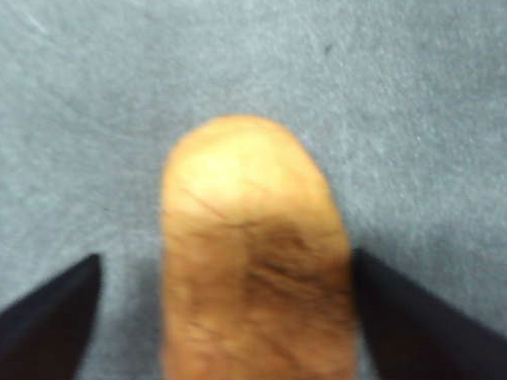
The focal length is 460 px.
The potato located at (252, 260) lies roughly 13 mm from the fingertips.
